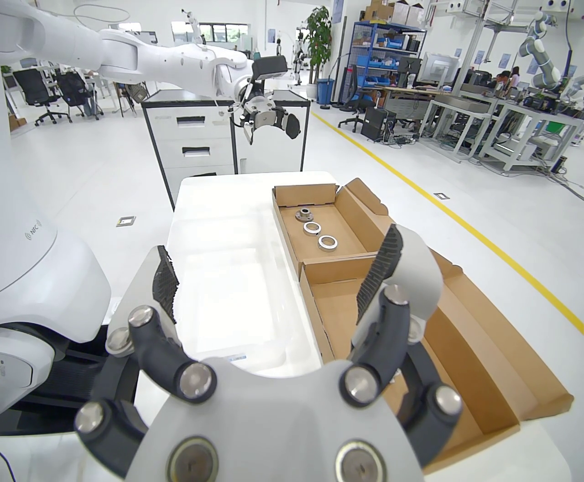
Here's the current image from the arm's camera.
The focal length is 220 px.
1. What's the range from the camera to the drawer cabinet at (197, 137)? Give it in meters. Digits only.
1.037
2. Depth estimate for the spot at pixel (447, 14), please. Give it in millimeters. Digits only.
3493
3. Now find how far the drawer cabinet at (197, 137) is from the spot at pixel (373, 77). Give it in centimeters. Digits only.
520.5
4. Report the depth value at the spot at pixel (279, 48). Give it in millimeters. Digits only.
4942
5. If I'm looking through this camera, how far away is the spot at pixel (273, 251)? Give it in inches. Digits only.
21.9
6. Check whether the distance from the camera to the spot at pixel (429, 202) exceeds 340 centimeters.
No.
